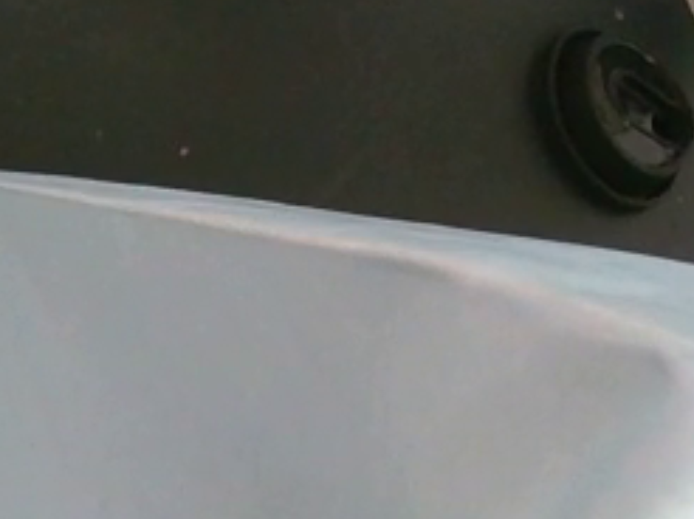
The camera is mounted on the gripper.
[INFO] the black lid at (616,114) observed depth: 480 mm.
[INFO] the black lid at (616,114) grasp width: 79 mm.
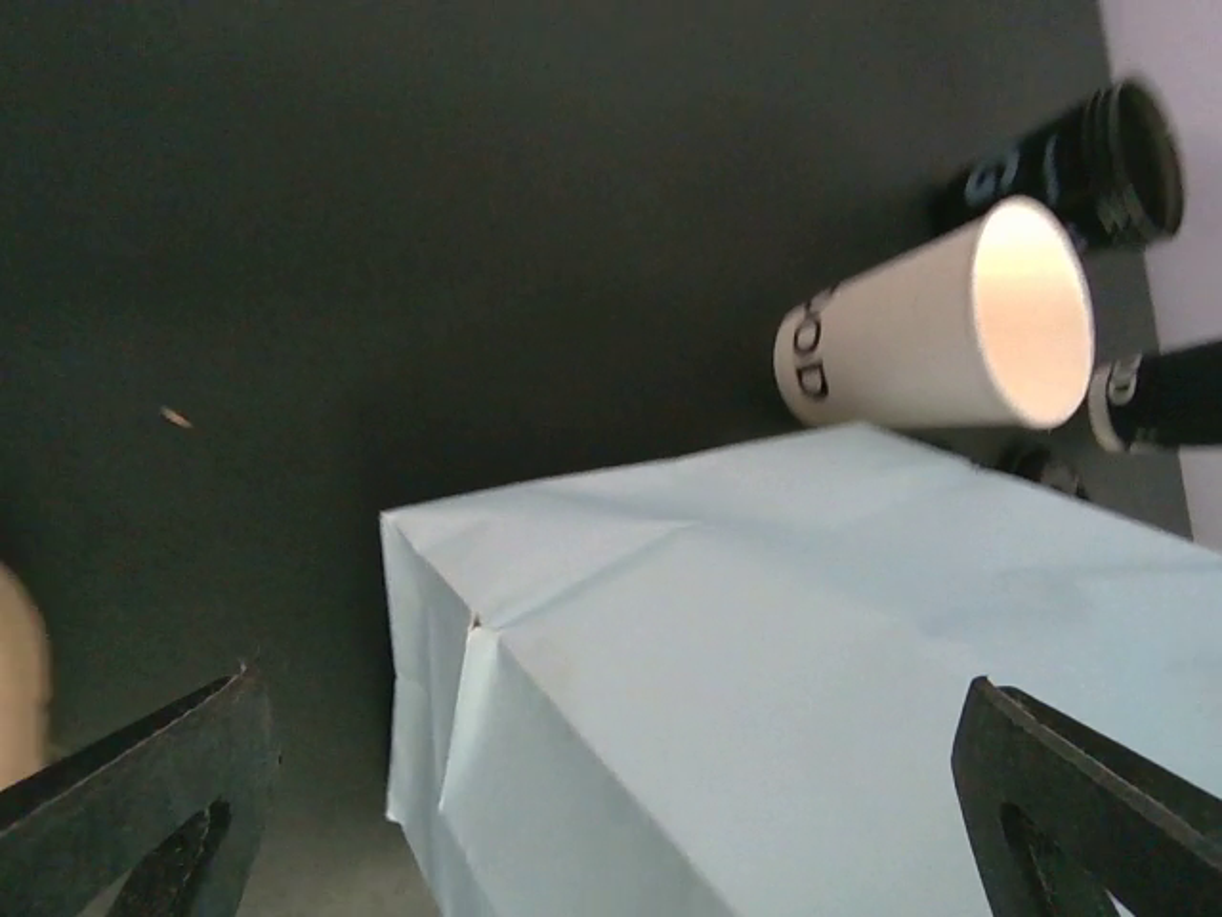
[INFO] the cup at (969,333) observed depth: 267 mm.
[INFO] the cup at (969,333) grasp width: 74 mm.
